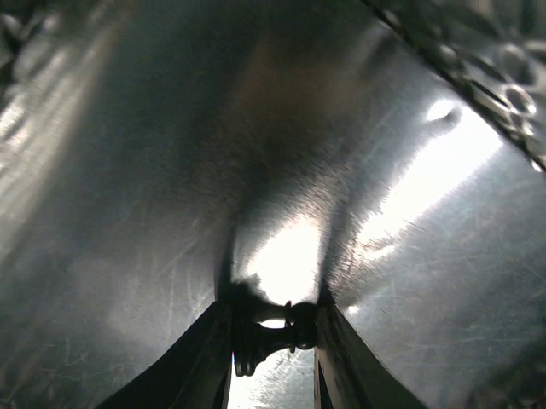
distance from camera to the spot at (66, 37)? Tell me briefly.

The spot at (66, 37) has a depth from the camera of 6.7 cm.

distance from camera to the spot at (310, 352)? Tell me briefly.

The spot at (310, 352) has a depth from the camera of 10.2 cm.

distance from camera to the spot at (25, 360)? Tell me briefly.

The spot at (25, 360) has a depth from the camera of 11.3 cm.

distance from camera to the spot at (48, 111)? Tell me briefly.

The spot at (48, 111) has a depth from the camera of 7.4 cm.

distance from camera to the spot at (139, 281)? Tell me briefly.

The spot at (139, 281) has a depth from the camera of 9.5 cm.

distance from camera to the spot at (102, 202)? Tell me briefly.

The spot at (102, 202) has a depth from the camera of 8.4 cm.

